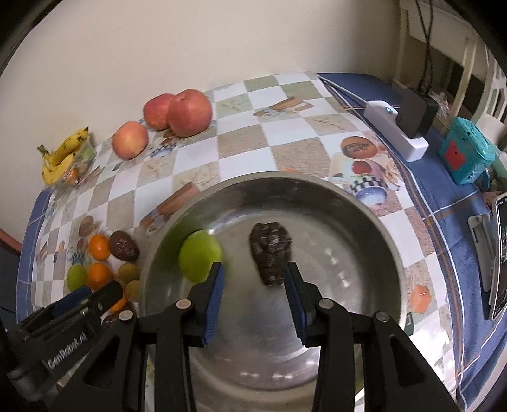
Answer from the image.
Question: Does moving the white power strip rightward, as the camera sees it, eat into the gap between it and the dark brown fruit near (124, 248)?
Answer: no

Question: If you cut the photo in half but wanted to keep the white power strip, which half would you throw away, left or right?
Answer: left

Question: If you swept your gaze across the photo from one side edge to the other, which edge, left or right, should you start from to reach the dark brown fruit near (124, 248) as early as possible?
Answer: left

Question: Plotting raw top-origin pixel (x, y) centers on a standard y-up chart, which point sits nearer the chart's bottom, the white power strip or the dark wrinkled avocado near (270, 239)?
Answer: the white power strip

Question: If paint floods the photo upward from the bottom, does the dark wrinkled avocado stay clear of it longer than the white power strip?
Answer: no

